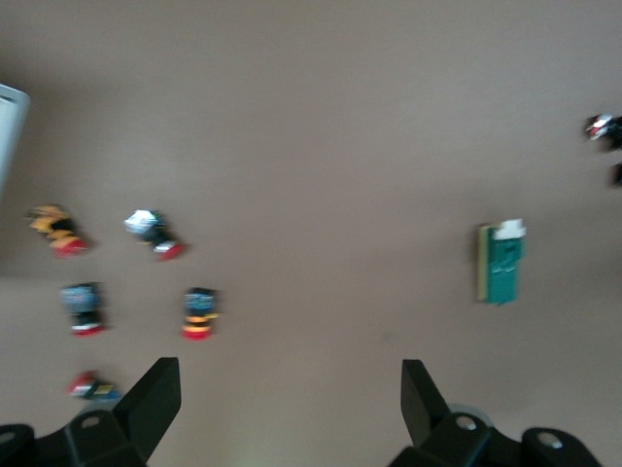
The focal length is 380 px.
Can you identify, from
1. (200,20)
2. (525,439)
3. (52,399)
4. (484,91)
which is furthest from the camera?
(52,399)

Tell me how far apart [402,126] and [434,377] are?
41.9cm

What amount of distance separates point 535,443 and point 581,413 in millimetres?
761

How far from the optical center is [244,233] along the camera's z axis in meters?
0.581

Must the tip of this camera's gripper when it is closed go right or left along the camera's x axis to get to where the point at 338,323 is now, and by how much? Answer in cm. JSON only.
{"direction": "right", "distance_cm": 5.0}

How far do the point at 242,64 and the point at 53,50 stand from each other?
262 millimetres

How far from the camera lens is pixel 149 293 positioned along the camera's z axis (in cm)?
58.8

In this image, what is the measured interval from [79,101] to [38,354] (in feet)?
1.309

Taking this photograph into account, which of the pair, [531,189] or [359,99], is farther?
[531,189]

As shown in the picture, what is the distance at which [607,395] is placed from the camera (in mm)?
667

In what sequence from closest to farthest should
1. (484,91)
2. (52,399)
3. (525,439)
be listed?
(525,439)
(484,91)
(52,399)

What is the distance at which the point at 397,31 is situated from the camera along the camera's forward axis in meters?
0.545

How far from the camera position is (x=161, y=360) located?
14.6cm

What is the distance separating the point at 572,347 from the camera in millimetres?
647

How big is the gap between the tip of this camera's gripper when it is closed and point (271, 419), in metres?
0.536

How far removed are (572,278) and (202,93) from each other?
0.662 metres

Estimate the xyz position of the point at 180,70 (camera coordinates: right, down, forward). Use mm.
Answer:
(-192, -239, 536)

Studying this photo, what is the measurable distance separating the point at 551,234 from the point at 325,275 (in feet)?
1.236

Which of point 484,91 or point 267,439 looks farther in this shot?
point 267,439

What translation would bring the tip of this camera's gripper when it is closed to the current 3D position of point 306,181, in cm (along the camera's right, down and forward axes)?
(-0.1, -14.8, 40.9)

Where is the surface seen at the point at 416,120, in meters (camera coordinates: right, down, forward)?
(0.155, -0.177, 0.567)

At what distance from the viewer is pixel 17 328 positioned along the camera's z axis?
1.921ft

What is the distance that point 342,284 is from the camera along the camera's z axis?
1.981ft

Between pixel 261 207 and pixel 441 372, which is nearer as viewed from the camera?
pixel 261 207

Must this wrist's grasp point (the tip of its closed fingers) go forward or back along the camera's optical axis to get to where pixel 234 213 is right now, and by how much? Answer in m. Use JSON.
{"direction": "forward", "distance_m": 0.411}

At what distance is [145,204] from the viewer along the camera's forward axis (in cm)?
56.5

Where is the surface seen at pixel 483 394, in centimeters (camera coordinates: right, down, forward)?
(29.5, 27.3, 65.1)
